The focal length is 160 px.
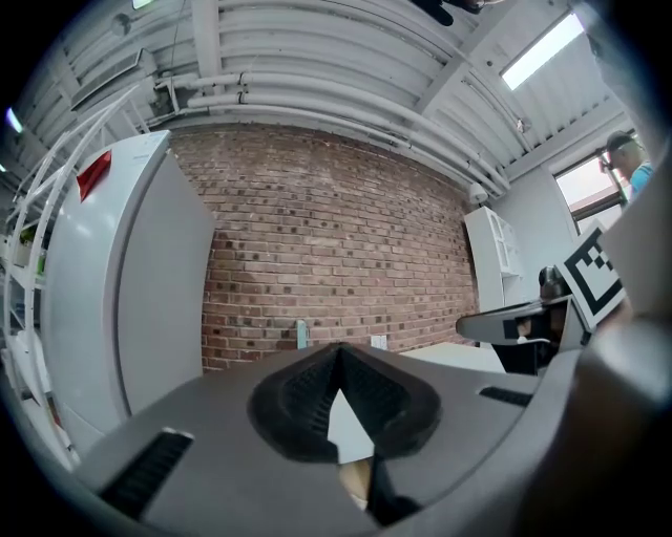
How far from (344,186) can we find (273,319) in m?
0.977

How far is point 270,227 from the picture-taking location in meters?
0.844

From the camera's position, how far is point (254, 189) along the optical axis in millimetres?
857

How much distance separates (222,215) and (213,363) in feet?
2.643

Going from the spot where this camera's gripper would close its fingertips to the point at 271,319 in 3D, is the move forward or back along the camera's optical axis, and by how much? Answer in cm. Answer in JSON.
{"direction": "forward", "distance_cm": 64.2}

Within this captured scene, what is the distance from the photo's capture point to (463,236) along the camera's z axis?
1.395m

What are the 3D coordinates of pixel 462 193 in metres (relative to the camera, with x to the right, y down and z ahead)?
(1.648, -0.980, 1.638)

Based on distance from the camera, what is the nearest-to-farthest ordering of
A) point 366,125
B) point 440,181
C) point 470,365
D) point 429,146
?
point 470,365
point 366,125
point 429,146
point 440,181

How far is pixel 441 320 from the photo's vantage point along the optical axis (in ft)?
3.518

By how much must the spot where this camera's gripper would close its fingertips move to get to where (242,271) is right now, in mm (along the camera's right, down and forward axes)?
(-501, -38, 645)

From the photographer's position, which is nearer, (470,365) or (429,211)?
(470,365)

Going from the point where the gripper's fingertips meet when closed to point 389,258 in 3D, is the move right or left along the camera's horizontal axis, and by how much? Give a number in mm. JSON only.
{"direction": "right", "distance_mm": 344}

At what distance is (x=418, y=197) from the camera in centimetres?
127.9

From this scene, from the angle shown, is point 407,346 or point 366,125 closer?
point 407,346

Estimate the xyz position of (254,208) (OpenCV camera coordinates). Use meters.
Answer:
(-0.480, -0.353, 0.837)

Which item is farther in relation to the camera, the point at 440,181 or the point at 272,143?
the point at 440,181

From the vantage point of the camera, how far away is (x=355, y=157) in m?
1.157

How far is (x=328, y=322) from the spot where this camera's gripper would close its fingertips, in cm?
76.5

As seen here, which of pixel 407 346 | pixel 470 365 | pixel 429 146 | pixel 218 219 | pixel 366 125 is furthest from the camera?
pixel 429 146

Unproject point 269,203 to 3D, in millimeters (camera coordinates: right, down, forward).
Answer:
(-402, -385, 868)

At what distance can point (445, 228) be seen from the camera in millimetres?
1315

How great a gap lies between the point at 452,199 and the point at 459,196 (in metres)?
0.251

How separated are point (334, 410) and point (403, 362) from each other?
1.592ft

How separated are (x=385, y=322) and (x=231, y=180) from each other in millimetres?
1323

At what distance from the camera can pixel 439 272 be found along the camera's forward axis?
1160 millimetres

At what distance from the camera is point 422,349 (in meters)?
0.921

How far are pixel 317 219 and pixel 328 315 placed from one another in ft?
1.858
